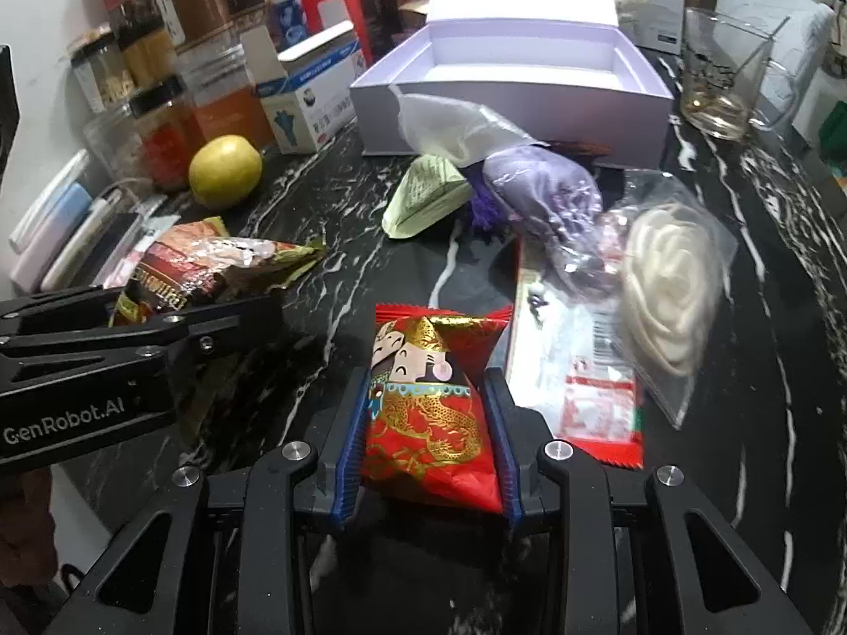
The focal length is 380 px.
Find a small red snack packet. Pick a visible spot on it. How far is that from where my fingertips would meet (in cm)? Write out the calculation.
Where the fingertips would meet: pixel (430, 382), depth ≈ 12.9 cm
Small red snack packet: pixel (429, 450), depth ≈ 8.5 cm
Ahead = object depth − fingertip depth = 8.5 − 12.9 = -4.4 cm
Right of the fingertips ≈ 0.0 cm
Down from the fingertips ≈ 0.5 cm
Total distance = √(ahead² + right² + down²) = √((-4.4)² + 0.0² + 0.5²) = 4.4 cm
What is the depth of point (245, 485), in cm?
6.8
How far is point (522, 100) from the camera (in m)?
0.217
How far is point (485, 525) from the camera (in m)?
0.109
